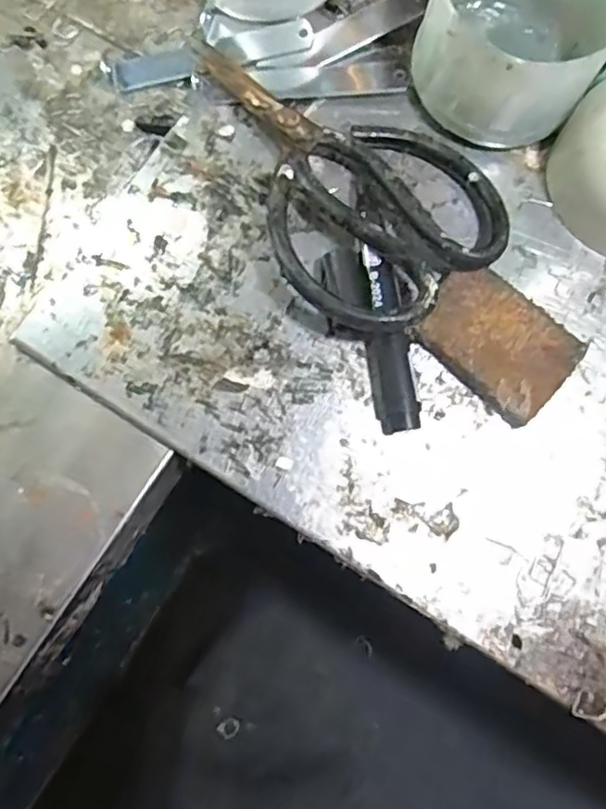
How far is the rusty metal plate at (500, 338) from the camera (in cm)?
29.9
